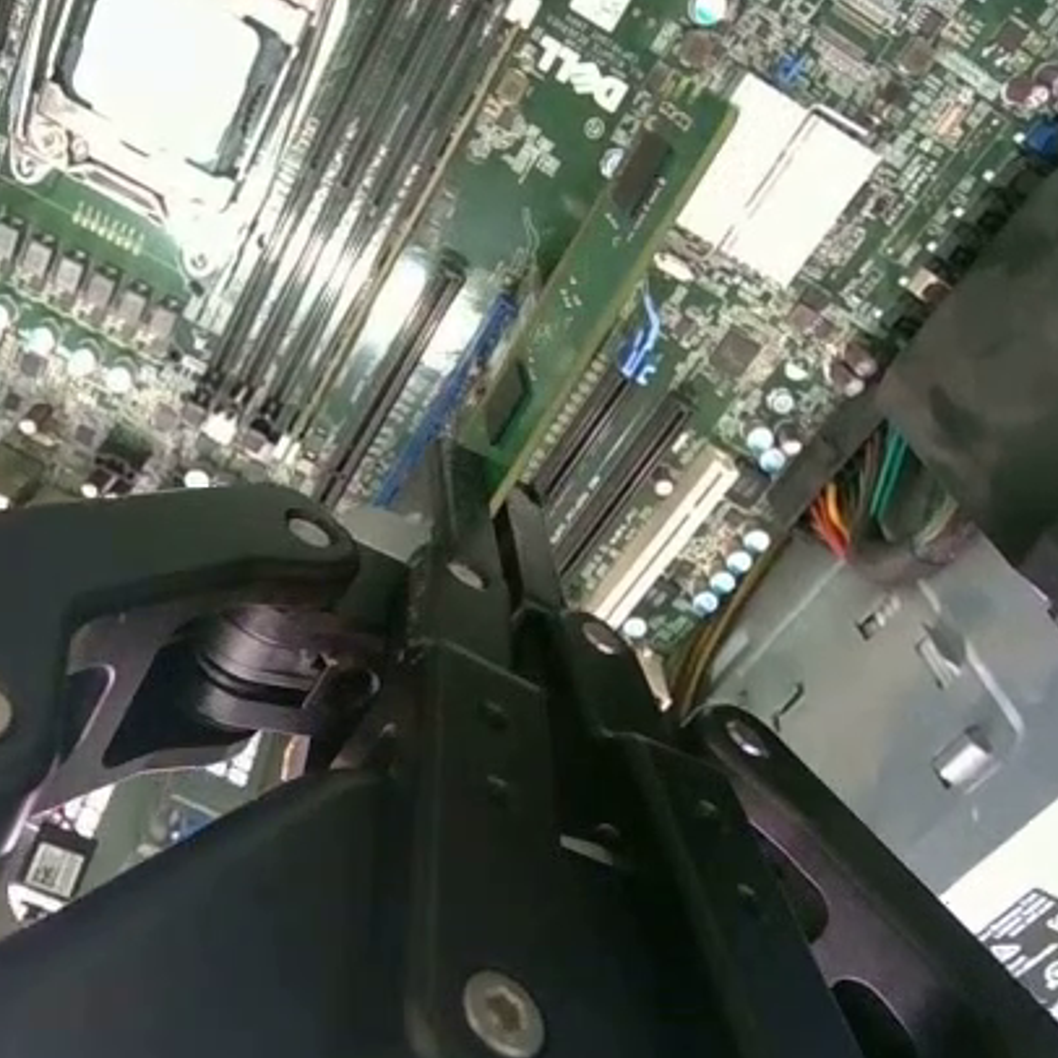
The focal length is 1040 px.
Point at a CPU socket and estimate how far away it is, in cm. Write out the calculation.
Location: (175, 89)
Endpoints: (60, 22), (295, 123)
Span in pixels = sqrt((295 - 60)^2 + (123 - 22)^2) = 256 px
Real span ≈ 6.8 cm
Distance = focal length * real span / span in pixels = 1040 * 6.8 / 256 = 27.6 cm
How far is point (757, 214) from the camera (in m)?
0.28
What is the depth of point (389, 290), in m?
0.31
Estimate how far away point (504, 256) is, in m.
0.30
